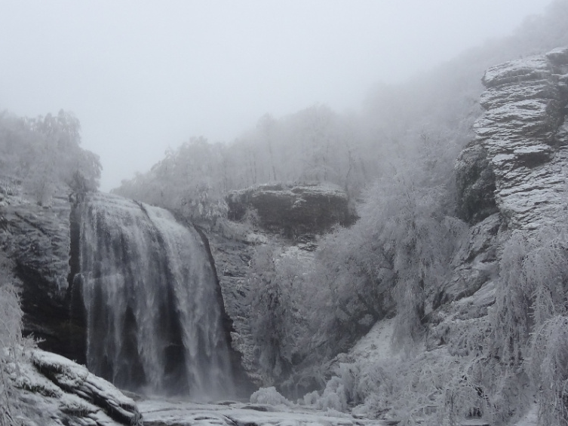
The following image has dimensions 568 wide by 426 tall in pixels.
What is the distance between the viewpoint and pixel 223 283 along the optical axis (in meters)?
25.1

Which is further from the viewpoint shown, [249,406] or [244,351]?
[244,351]

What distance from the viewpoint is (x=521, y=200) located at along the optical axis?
717 inches

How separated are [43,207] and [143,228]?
427cm

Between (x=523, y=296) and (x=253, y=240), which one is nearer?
(x=523, y=296)

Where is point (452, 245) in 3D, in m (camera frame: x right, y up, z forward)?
(6.07, -1.21, 20.29)

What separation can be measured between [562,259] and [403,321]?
10.2m

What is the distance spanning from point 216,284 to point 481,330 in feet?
52.6

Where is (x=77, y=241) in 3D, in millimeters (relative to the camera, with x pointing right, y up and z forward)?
(-8415, -1159, 21464)

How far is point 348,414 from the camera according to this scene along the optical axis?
15290 mm

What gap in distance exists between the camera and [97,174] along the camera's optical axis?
27.9 meters

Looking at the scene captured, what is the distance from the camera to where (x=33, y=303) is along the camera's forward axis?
64.1 ft

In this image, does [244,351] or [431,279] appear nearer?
[431,279]

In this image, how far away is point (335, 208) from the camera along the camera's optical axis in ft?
103

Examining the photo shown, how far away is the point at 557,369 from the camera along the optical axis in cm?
735

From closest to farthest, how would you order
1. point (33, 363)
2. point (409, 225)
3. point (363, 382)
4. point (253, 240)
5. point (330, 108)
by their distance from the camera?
point (33, 363), point (363, 382), point (409, 225), point (253, 240), point (330, 108)

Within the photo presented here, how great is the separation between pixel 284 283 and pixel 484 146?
33.1 ft

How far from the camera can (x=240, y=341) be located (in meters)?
24.0

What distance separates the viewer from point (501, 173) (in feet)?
65.1

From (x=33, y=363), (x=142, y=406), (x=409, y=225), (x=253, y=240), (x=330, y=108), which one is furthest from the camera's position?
(x=330, y=108)

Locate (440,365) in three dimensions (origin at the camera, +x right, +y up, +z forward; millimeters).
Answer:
(3687, -3629, 13002)

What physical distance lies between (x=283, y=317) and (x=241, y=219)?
7444 mm

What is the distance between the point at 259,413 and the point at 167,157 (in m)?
23.9
